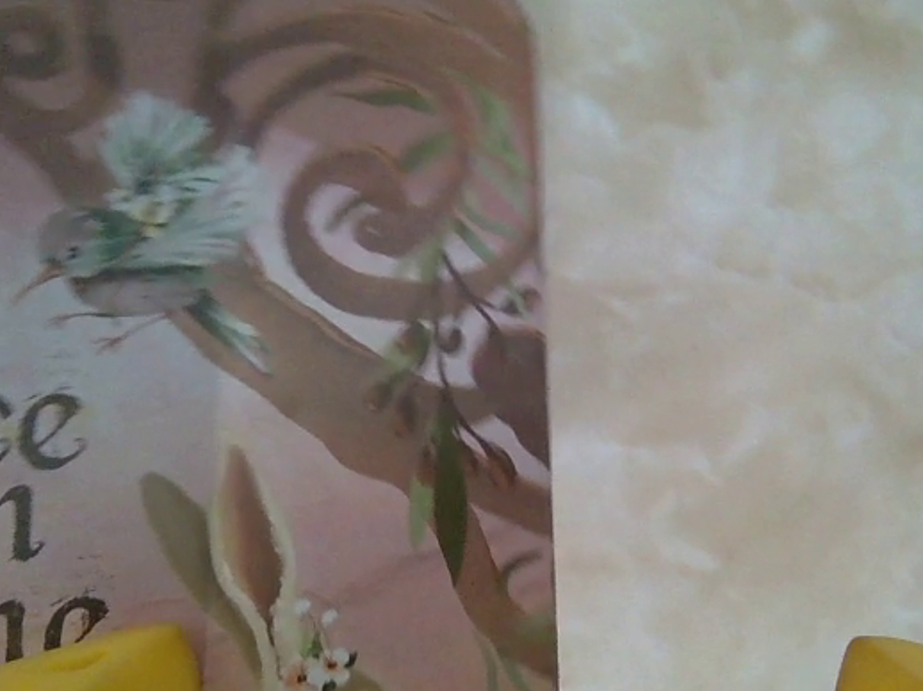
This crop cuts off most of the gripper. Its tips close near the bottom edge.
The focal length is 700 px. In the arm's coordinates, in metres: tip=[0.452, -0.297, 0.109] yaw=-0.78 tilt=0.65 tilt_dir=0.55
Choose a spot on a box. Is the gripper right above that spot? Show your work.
Box: pixel (310, 426)
Spot straight below the gripper: (500, 652)
Gap right in the picture: about -0.030 m
Gap up in the picture: about 0.033 m
Picture right, in the arm's axes = (cos(yaw), sin(yaw)) = (cos(-0.78), sin(-0.78)) = (0.711, -0.703)
Picture up, in the arm's axes = (-sin(yaw), cos(yaw)) = (0.703, 0.711)
Move = gap right * picture right + gap up * picture up = -0.030 * (0.711, -0.703) + 0.033 * (0.703, 0.711) = (0.002, 0.045) m
Goal = tip + move = (0.452, -0.297) + (0.002, 0.045) = (0.454, -0.252) m
Length of the move = sqrt(0.002^2 + 0.045^2) = 0.045 m
Lined up (within 0.02 m)? 0.045 >= 0.02, so no
